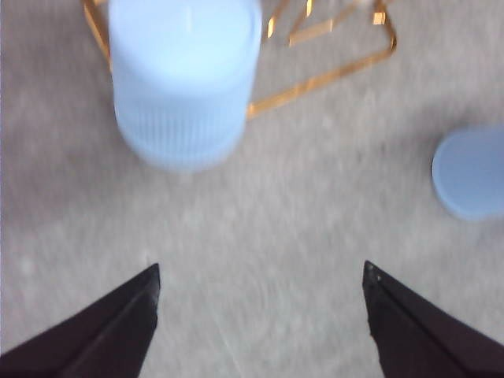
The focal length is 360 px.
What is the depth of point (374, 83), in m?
0.319
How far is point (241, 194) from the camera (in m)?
0.289
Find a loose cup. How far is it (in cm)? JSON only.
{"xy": [470, 174], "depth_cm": 29.4}
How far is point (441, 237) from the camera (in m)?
0.324
